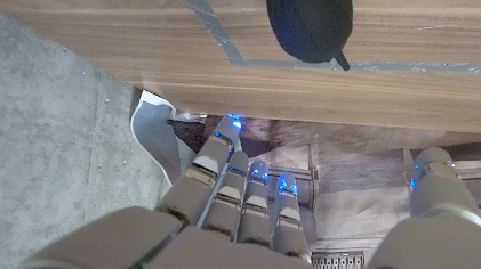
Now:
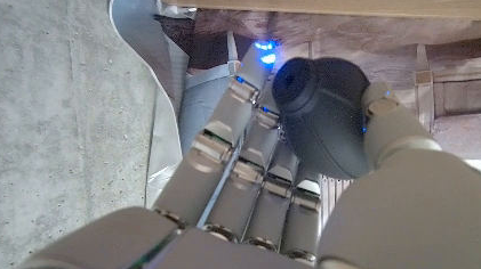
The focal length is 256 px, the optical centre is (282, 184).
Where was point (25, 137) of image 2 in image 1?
[32, 242]
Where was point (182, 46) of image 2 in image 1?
[190, 144]
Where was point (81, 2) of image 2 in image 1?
[108, 116]
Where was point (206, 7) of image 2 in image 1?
[215, 114]
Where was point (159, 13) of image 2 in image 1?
[172, 118]
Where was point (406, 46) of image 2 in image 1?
[393, 150]
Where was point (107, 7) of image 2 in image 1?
[130, 117]
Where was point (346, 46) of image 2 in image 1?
[342, 149]
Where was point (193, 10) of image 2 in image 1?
[204, 117]
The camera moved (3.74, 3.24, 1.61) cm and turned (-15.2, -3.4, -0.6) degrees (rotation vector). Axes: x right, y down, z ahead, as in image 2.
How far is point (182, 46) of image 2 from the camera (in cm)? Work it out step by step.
Match in image 1: (190, 144)
Lens distortion: small, but non-square pixels can throw off triangulation
Depth ≈ 54.5 cm
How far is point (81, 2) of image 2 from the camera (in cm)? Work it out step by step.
Match in image 1: (108, 116)
Lens distortion: small, but non-square pixels can throw off triangulation
Depth ≈ 37.9 cm
